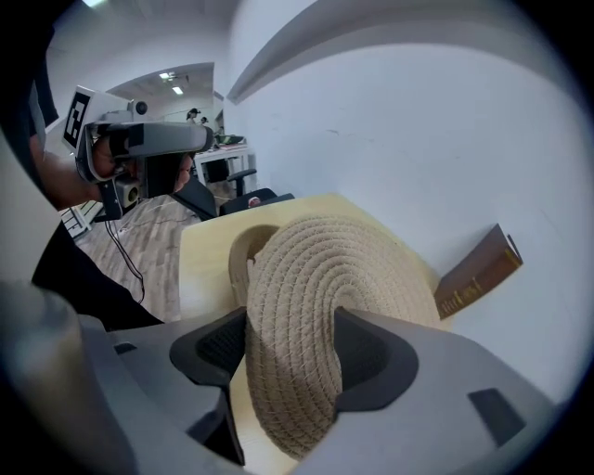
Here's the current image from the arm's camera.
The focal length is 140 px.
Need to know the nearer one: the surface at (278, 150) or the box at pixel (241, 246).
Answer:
The box at pixel (241, 246).
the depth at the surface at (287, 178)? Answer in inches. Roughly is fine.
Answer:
37 in.
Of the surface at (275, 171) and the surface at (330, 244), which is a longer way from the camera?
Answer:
The surface at (275, 171).
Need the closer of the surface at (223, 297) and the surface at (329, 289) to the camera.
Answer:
The surface at (329, 289).
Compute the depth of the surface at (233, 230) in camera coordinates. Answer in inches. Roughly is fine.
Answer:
15 in.
